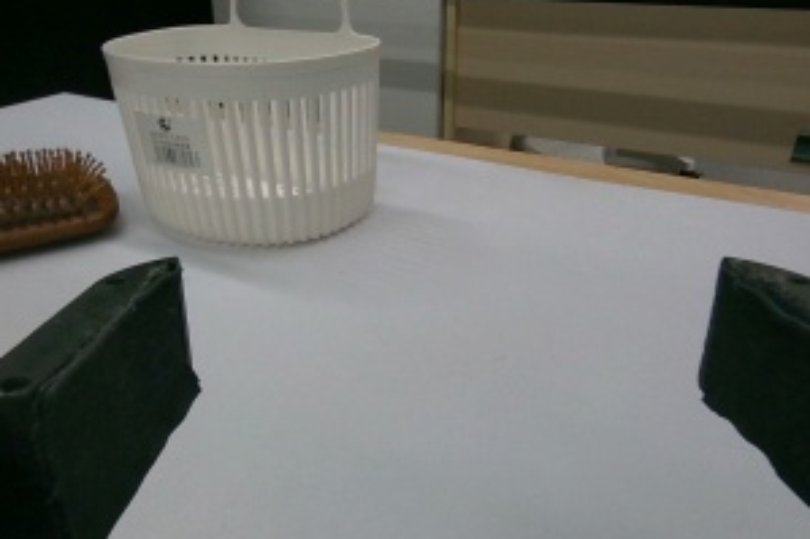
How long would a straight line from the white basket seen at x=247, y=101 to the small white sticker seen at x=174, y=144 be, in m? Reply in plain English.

The distance from the white basket seen at x=247, y=101 to the small white sticker seen at x=174, y=144 is 0.049 m.

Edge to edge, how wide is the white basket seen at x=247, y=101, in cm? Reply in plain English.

The white basket seen at x=247, y=101 is approximately 14.0 cm in width.

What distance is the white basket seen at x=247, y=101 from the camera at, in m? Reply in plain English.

The depth of the white basket seen at x=247, y=101 is 0.283 m.

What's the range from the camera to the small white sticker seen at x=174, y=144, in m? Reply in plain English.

The small white sticker seen at x=174, y=144 appears at a camera distance of 0.302 m.

